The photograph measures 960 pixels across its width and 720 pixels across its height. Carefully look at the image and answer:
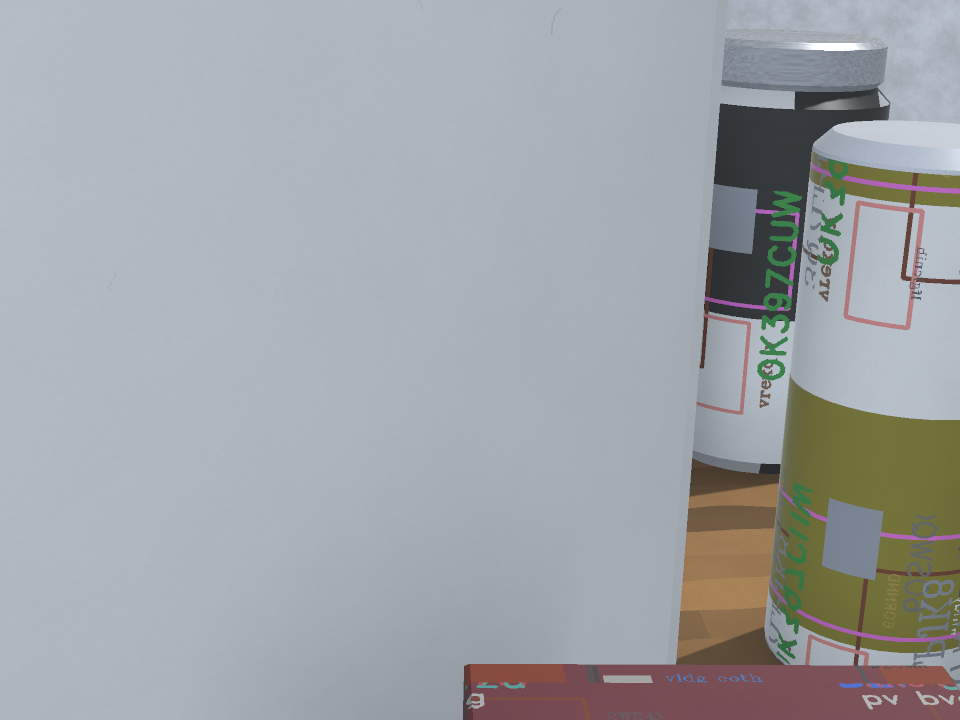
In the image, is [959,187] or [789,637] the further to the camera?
[789,637]

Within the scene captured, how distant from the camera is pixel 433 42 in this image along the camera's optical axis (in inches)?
7.59

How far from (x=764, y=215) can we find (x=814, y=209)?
0.127 meters

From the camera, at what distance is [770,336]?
1.476 feet

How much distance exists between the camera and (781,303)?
1.465 ft

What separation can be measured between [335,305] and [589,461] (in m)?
0.064

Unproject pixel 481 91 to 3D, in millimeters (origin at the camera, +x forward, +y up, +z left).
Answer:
(201, 39, 0)

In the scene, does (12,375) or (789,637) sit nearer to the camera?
(12,375)

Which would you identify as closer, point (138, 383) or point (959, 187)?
point (138, 383)

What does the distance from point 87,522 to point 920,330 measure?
0.631 ft

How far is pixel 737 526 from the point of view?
0.428 meters

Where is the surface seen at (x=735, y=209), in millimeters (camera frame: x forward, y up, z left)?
(442, 49, -82)

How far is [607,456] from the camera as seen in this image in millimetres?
239

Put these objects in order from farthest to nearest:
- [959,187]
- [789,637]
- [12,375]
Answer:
1. [789,637]
2. [959,187]
3. [12,375]

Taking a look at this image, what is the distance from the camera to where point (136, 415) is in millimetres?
177

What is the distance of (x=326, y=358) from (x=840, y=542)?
169 mm

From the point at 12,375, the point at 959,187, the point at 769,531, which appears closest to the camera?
the point at 12,375

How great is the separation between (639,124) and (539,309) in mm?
35

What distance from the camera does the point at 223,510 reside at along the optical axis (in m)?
0.189

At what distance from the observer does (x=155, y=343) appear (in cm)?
17.6

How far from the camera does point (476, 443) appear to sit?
0.218 m

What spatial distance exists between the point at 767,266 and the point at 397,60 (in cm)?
27.5

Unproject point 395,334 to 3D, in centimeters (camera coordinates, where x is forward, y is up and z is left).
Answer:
(20.1, 0.4, 1.2)
